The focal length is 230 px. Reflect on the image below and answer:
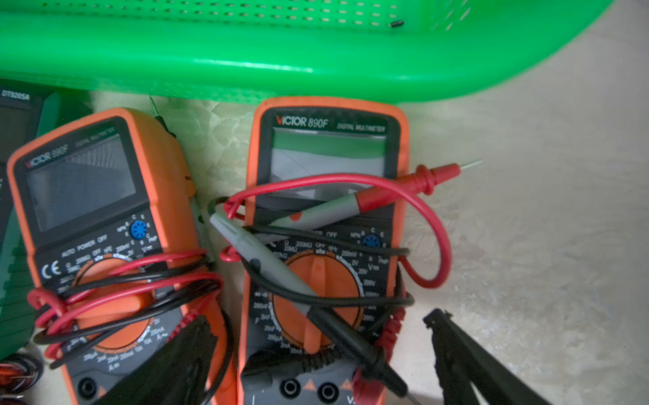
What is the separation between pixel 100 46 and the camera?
0.294 feet

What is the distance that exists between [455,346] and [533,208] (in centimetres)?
11.7

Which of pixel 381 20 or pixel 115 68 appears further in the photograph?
pixel 381 20

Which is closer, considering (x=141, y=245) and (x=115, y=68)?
(x=115, y=68)

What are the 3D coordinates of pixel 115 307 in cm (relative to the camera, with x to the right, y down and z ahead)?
(-10.1, 4.9, 11.2)

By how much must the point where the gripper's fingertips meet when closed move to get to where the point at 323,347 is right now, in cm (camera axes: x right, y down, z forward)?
(0.1, 1.5, 1.4)

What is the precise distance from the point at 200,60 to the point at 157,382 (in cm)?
10.2

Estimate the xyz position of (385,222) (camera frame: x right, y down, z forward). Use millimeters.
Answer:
(31, 10, 109)

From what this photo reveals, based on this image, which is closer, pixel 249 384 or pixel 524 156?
pixel 249 384

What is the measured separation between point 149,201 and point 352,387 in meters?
0.135

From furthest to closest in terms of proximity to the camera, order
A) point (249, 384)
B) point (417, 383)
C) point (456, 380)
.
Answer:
point (417, 383)
point (249, 384)
point (456, 380)

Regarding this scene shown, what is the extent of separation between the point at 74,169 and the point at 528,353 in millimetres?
280

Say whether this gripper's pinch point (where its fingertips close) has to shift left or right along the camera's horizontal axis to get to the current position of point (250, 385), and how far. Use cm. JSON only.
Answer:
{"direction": "left", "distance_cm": 3.2}

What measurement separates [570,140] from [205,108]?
0.247m

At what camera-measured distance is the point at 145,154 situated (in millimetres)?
120

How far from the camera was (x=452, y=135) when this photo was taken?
15.2 centimetres

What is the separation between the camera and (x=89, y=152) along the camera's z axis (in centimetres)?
12.3

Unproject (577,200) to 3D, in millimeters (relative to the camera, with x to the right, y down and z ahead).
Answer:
(162, 0, 143)

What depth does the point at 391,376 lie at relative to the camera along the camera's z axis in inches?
3.50

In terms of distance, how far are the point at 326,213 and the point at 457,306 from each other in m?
0.108

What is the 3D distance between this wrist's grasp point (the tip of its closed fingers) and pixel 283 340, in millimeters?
30

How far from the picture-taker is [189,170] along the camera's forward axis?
0.163 metres

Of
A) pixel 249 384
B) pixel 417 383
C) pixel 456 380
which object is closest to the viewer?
pixel 456 380

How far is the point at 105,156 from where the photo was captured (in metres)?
0.123

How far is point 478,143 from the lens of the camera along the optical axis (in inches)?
5.92

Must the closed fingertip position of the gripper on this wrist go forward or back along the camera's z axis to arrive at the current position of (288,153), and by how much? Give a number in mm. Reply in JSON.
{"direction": "forward", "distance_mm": 20}

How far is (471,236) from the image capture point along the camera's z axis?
146mm
